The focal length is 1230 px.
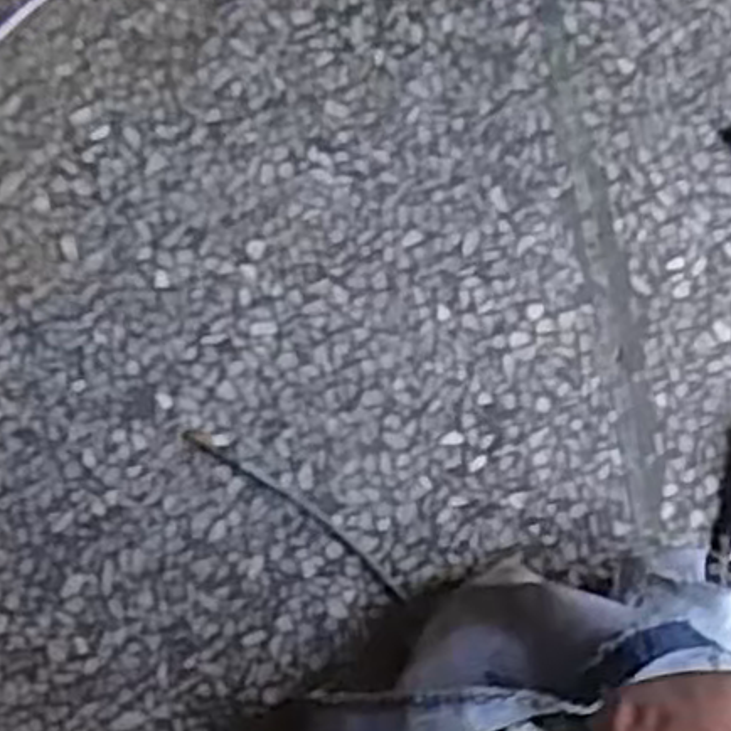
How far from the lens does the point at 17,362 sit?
39.8cm

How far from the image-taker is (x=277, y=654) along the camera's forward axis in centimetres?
38.0

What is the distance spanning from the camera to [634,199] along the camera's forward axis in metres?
0.400

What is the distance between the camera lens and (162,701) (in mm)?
379

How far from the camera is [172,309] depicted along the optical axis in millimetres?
399

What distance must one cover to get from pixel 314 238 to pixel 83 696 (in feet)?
0.523

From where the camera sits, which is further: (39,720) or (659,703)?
(39,720)

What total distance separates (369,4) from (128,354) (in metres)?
0.135

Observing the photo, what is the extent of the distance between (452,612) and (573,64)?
7.14 inches

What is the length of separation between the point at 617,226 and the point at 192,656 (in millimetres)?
191

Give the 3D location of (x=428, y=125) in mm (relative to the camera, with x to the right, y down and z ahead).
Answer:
(21, -76, 405)

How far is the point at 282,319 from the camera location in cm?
39.8

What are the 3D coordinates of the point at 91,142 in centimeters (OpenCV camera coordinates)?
(-8.5, -6.9, 40.9)

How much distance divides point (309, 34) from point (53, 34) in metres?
0.080

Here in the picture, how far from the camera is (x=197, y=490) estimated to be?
0.389m

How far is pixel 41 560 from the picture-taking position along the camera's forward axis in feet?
1.270

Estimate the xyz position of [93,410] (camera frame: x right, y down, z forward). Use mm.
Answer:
(-84, 15, 394)

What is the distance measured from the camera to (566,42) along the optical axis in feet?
1.339

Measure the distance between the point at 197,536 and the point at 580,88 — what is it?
0.188m

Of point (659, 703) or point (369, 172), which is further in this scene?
point (369, 172)

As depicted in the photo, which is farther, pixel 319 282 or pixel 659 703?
pixel 319 282
